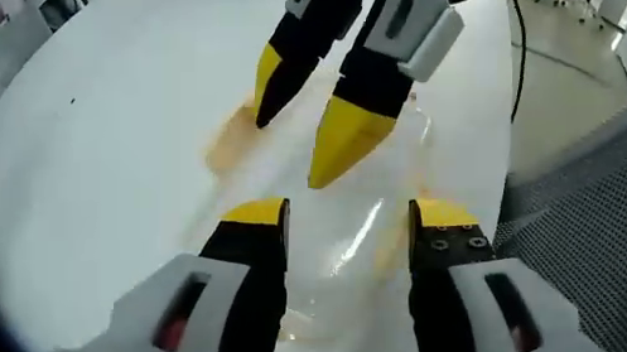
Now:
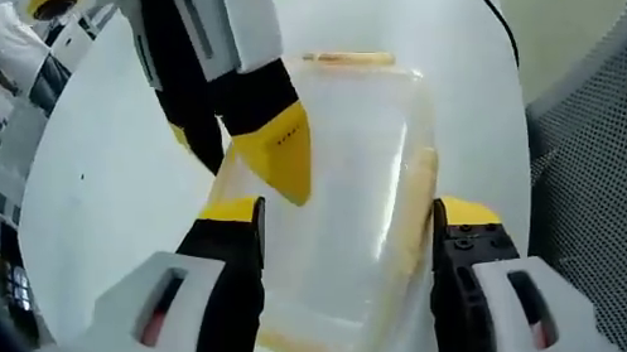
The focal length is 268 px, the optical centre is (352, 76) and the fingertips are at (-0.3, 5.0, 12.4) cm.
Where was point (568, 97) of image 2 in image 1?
[544, 177]
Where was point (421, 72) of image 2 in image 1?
[431, 117]
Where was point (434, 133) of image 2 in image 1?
[427, 169]
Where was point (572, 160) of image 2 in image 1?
[535, 229]
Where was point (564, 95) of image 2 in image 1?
[541, 174]
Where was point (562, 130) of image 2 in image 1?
[532, 204]
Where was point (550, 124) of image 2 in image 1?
[522, 196]
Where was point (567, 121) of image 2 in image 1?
[538, 197]
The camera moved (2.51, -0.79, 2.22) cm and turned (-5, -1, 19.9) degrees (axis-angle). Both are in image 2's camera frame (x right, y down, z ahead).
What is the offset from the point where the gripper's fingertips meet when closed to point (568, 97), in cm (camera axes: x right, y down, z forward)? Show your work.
Same point in image 1: (544, 177)
Lens distortion: too large to triangulate
Estimated depth ≈ 15.4 cm
Right of the camera ≈ 16.5 cm
Down from the camera ≈ 1.6 cm
Offset = (right, down, depth) - fingertips = (16.5, 1.6, 15.4) - (-0.3, 5.0, 12.4) = (16.8, -3.4, 3.0) cm
Between the fingers? no
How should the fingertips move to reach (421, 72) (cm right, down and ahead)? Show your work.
Same point in image 1: (431, 117)
Lens distortion: small
Corrected for the turn = (431, 117) rotated by (5, 1, -19.9) degrees = (441, 64)
Parallax in x = 441 - 421 = 20 px
Pixels from centre = 441 - 352 = 89 px
Depth = (focal length · move right - pixels from centre · move ahead) / parallax = (268 · 2.51 - 89 · 2.22) / 20 = (672.68 - 197.58) / 20 = 475.1 / 20 = 23.8 cm
Right of the camera ≈ 6.4 cm
Down from the camera ≈ -0.4 cm
Offset = (right, down, depth) - fingertips = (6.4, -0.4, 23.8) - (-0.3, 5.0, 12.4) = (6.7, -5.4, 11.4) cm
Between the fingers? no
